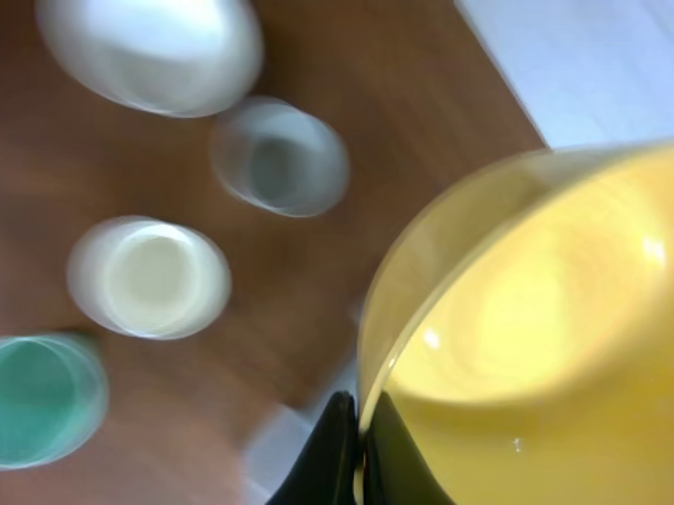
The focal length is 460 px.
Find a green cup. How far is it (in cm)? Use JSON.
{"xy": [16, 392], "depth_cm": 29.8}
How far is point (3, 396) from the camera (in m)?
0.288
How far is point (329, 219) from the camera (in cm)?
43.2
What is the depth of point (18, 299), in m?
0.334
